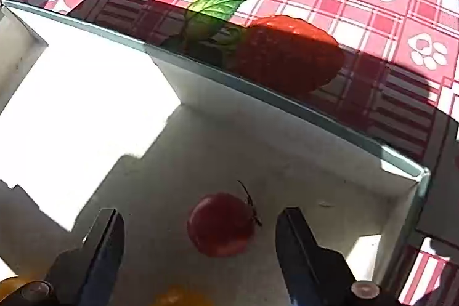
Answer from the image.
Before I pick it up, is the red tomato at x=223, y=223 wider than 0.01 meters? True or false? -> true
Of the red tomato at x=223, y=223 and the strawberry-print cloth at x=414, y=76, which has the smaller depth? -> red tomato
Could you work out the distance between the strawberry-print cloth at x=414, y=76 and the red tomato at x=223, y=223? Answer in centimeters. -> 10.1
